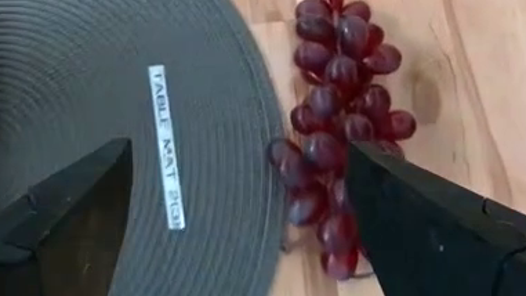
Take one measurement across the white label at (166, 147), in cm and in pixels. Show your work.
Actual size ≈ 9.7 cm
Endpoints: (156, 65), (177, 229)
Size in pixels = √((177 − 156)² + (229 − 65)²) = 165 px
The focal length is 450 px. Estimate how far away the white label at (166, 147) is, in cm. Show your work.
Distance from the camera = focal length × actual size / size in pixels = 450 × 9.7 / 165 = 26.5 cm
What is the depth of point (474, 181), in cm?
23.8
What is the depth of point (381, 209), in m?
0.089
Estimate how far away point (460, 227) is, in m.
0.067
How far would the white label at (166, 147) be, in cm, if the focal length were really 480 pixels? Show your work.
Distance from the camera = focal length × actual size / size in pixels = 480 × 9.7 / 165 = 28.2 cm
